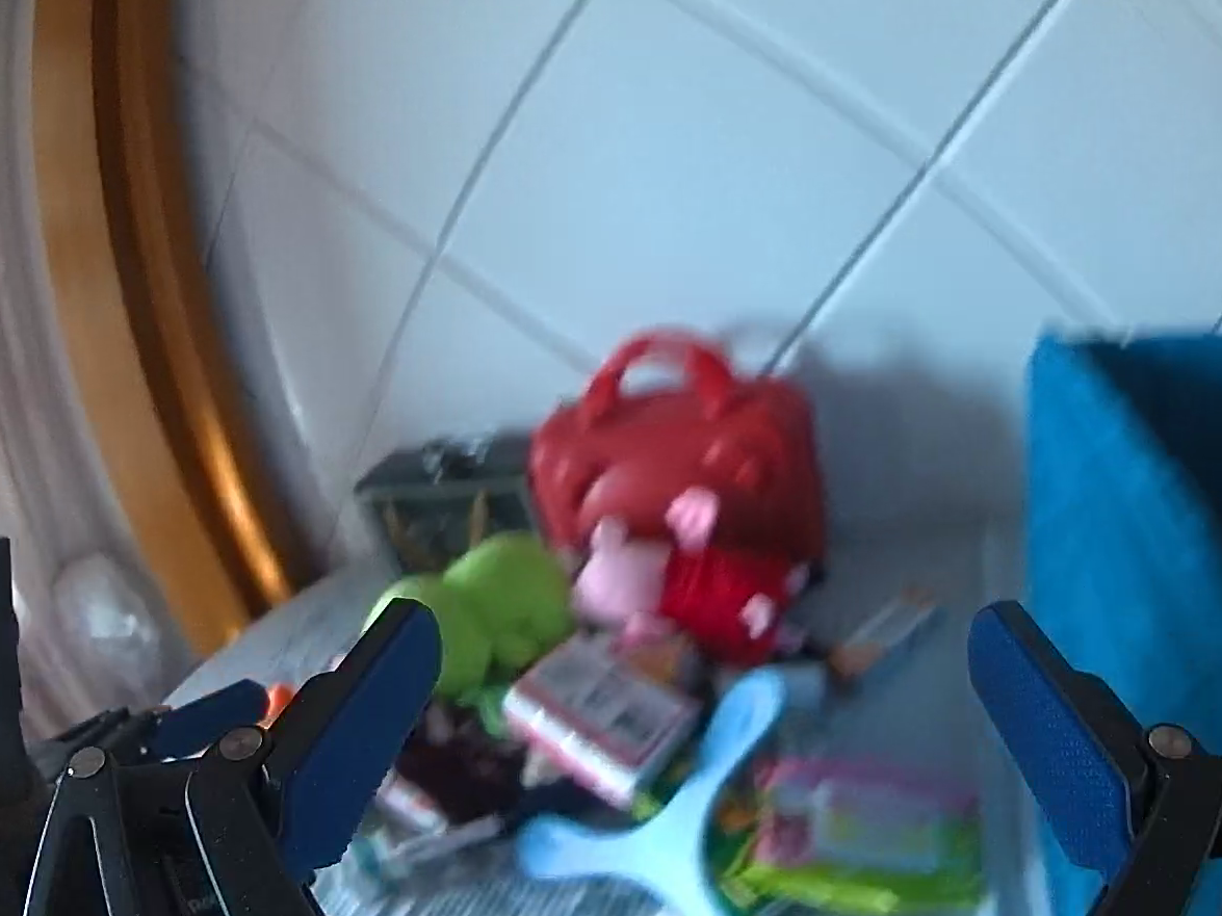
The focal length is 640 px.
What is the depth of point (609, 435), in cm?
62.8
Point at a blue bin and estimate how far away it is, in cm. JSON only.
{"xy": [1199, 474], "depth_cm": 43.8}
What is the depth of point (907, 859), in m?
0.33
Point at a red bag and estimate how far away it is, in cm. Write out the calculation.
Pixel: (616, 454)
Edges: (534, 436), (814, 452)
Apparent size = √((814 − 534)² + (452 − 436)²) = 280 px
Actual size ≈ 28.8 cm
Depth = focal length × actual size / apparent size = 640 × 28.8 / 280 = 65.8 cm
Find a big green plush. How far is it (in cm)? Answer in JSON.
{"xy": [500, 600], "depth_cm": 53.1}
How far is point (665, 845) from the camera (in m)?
0.37
